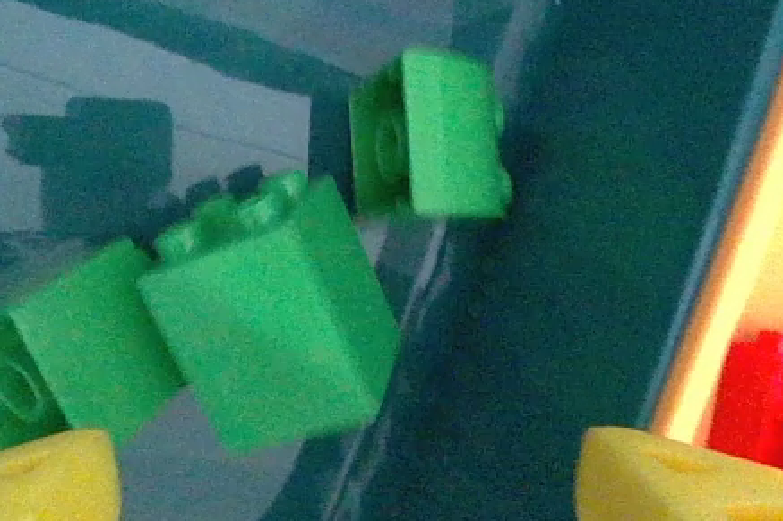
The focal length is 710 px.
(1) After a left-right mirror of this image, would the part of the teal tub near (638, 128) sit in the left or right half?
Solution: left
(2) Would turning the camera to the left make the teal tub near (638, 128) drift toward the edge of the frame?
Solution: yes
